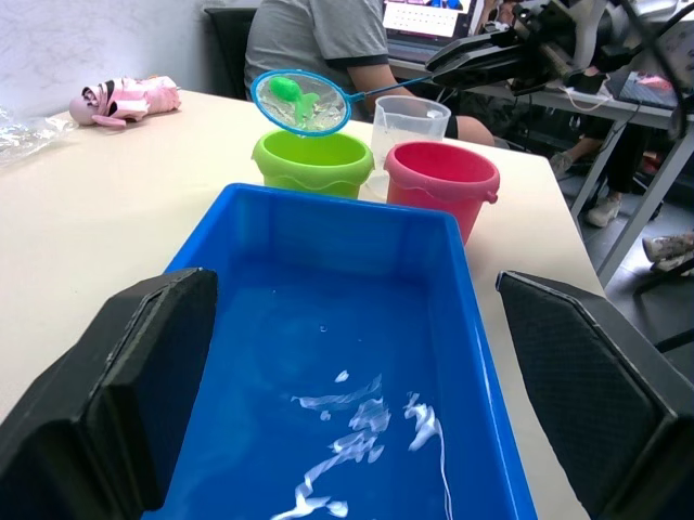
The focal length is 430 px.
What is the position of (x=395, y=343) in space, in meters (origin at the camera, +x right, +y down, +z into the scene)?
(0.038, 0.060, 0.308)

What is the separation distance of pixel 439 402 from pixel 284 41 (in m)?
0.920

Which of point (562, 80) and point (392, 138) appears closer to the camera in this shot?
point (562, 80)

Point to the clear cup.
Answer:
(411, 118)

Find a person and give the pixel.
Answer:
(325, 43)

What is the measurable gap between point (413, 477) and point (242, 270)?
0.213 meters

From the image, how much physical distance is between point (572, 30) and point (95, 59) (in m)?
0.745

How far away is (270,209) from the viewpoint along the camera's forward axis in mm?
349

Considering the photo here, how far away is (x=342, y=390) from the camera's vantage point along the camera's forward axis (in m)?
0.269

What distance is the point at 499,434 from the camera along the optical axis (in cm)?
18.1

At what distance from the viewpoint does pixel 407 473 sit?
0.230m

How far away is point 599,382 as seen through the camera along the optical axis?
0.065 metres

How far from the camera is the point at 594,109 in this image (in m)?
1.136

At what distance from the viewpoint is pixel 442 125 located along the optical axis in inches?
15.88

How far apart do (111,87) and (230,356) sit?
54.6 cm

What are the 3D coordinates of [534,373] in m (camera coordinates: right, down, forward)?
(0.038, 0.022, 0.083)

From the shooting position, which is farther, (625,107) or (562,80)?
(625,107)

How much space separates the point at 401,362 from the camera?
0.294 meters

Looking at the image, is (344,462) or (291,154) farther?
(291,154)
